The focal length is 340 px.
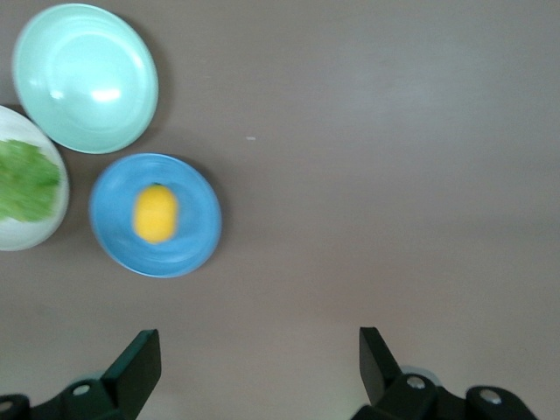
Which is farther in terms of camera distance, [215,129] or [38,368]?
[38,368]

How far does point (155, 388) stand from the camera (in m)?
0.633

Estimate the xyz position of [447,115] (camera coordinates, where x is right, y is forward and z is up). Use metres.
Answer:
(0.242, 0.492, 0.141)

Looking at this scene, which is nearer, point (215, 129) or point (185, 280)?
point (215, 129)

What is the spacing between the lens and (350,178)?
52.0 cm

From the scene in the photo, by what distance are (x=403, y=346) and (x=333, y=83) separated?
45.6 cm

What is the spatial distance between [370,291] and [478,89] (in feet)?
1.142

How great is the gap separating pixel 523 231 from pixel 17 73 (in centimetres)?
78.3

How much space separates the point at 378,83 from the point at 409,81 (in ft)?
0.143

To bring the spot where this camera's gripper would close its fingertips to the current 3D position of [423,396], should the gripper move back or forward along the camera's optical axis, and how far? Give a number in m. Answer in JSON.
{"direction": "back", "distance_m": 0.066}

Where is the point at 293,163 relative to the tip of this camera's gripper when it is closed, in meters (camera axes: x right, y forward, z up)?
(0.028, 0.353, 0.133)

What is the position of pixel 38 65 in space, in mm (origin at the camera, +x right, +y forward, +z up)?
(-340, 469, 205)

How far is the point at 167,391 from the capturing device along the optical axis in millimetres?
634

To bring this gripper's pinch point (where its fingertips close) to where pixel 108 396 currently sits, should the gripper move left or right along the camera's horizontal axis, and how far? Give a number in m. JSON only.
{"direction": "left", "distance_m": 0.042}

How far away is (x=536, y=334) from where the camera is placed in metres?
0.578

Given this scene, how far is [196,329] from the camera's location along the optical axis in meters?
0.598

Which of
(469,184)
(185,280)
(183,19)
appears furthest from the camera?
(185,280)

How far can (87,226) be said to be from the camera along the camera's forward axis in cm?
55.4

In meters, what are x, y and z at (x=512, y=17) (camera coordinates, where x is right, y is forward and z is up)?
(0.313, 0.456, 0.263)

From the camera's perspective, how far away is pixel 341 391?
62.2cm

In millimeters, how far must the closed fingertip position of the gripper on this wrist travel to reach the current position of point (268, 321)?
445

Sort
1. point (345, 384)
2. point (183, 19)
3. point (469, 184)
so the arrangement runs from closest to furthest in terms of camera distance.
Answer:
point (183, 19)
point (469, 184)
point (345, 384)

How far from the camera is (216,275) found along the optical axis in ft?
1.869

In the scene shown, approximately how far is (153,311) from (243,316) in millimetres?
159

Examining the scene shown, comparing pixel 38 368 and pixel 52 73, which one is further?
pixel 38 368

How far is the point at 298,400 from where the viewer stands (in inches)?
24.79
